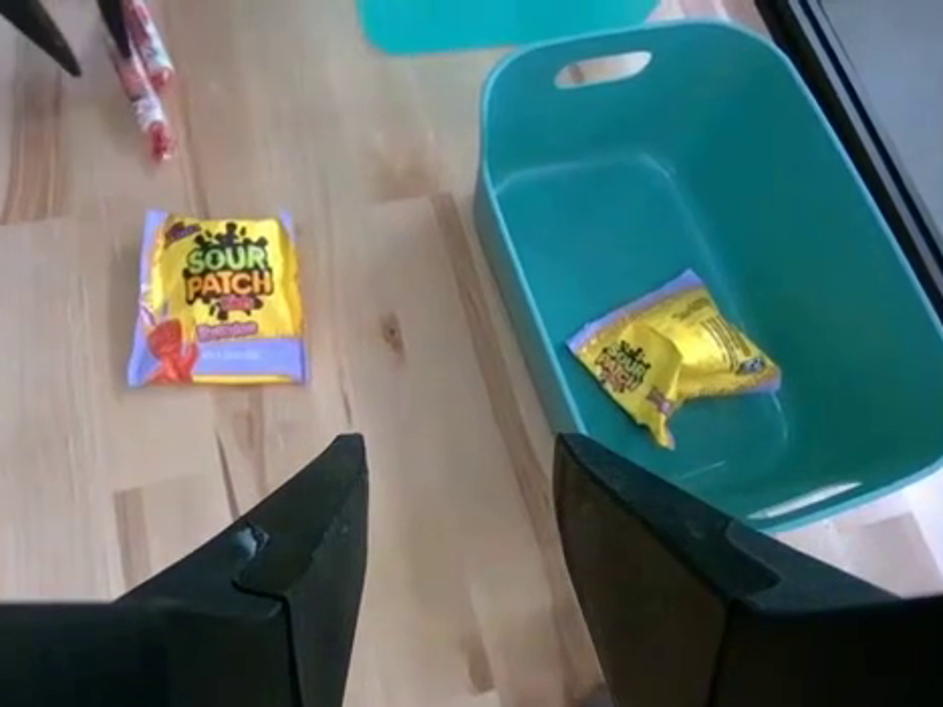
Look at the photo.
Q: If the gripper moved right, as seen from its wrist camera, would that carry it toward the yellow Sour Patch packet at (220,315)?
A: No
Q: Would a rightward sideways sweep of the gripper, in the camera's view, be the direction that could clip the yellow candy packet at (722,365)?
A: Yes
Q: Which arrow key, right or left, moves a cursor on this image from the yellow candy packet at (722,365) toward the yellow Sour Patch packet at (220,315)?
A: Left
